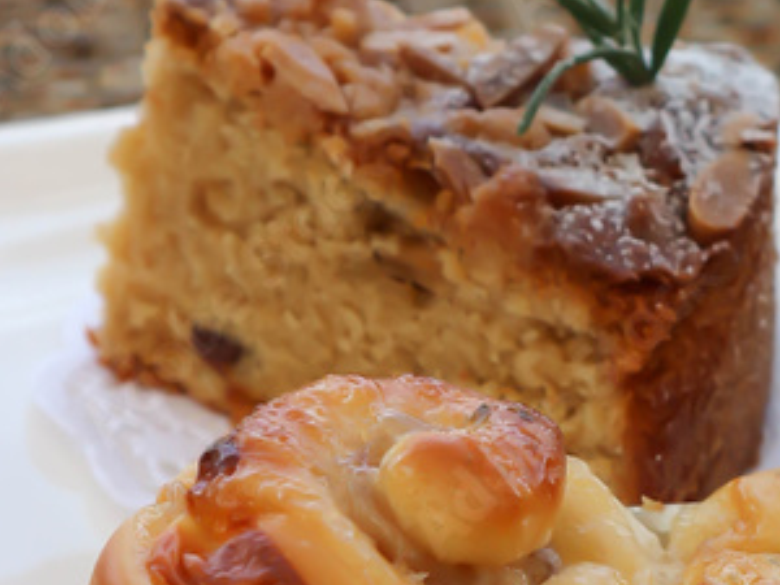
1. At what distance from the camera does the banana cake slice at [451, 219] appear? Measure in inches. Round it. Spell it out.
nineteen inches
